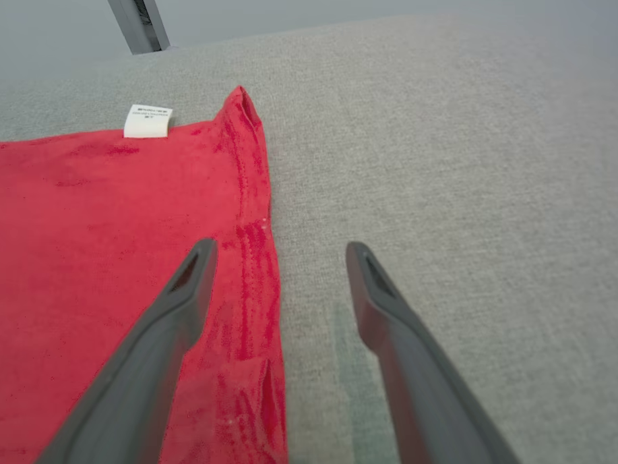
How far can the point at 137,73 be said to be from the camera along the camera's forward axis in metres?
0.266

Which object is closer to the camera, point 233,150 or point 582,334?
point 582,334

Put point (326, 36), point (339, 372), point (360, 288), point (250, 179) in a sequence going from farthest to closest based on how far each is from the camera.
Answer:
point (326, 36) → point (250, 179) → point (339, 372) → point (360, 288)

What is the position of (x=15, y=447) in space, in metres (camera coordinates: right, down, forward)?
(-0.099, 0.073, 0.100)

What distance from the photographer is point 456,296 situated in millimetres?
134

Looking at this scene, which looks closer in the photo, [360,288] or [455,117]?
[360,288]

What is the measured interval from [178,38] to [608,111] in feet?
1.947

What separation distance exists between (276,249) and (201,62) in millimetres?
205

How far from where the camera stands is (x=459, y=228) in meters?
0.152

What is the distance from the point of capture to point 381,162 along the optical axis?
0.585 feet

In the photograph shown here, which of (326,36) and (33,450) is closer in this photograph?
(33,450)

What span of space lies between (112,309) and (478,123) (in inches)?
8.35

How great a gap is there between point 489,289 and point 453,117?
0.111 metres

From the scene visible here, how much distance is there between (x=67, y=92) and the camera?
0.828 ft

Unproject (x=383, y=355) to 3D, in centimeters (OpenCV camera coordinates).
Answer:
(1.8, 2.9, 8.0)

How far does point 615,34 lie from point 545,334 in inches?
32.98

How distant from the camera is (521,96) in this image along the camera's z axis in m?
0.211

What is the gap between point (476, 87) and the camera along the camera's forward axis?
21.8 cm

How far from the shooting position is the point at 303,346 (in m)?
0.124

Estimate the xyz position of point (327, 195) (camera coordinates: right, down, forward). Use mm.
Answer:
(9, -18, 165)

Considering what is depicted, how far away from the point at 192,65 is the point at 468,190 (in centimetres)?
23.2

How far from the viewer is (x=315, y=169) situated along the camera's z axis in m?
0.176

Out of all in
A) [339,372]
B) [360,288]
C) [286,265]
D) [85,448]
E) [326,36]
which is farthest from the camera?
[326,36]
